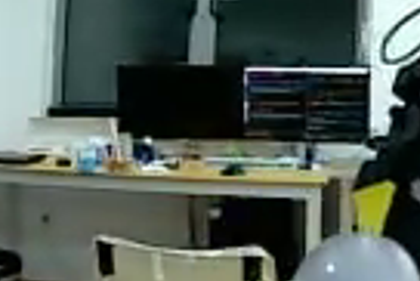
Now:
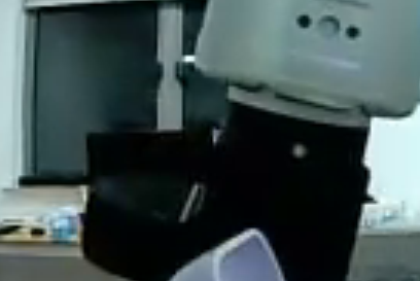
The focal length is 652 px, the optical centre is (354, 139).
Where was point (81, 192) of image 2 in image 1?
[109, 124]
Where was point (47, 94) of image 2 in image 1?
[79, 25]
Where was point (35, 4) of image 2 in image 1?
out of view
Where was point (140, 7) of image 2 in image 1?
out of view
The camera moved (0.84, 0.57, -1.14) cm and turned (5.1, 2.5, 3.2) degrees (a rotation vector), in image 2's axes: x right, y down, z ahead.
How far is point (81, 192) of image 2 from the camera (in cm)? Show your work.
Same point in image 1: (109, 124)
Lens distortion: too large to triangulate
Depth by eye ≈ 291.2 cm
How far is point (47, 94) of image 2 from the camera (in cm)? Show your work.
Same point in image 1: (79, 25)
Lens distortion: too large to triangulate
Depth by eye ≈ 299.9 cm
